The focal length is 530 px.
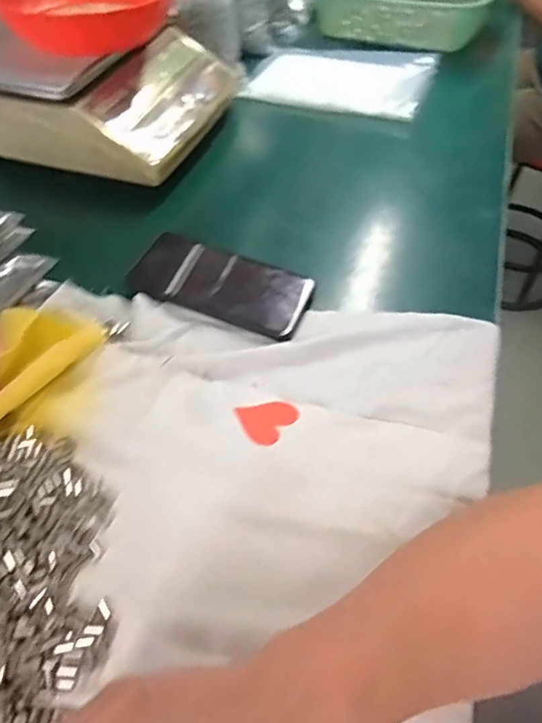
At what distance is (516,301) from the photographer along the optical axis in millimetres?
1611

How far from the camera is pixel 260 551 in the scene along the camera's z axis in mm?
336

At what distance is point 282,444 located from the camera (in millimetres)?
389

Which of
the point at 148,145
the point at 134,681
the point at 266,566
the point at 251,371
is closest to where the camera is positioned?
the point at 134,681

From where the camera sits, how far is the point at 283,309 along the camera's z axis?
47.0 cm

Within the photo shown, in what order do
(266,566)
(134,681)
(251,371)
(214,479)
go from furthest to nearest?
(251,371), (214,479), (266,566), (134,681)

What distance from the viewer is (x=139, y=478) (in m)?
0.37

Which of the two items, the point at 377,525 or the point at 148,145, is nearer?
the point at 377,525

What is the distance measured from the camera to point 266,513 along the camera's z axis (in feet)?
1.16

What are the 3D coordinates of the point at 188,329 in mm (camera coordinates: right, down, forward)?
(-71, -28, 457)

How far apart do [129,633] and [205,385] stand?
17.8 cm

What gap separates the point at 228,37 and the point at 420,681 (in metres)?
0.81

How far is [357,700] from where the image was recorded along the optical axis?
0.23 meters

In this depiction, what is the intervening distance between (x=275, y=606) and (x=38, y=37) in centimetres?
61.7

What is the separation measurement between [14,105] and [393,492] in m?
0.54

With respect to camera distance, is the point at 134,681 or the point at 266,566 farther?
the point at 266,566

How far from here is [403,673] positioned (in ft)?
0.78

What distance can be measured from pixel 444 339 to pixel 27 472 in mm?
341

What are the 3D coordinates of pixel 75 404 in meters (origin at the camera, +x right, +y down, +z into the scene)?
(-0.145, 0.032, 0.392)

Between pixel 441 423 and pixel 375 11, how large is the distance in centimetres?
73.6

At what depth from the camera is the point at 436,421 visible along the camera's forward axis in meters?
0.40

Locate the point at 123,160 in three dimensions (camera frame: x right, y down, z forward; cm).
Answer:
(-15.7, -21.5, 56.5)

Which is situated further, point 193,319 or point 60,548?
point 193,319
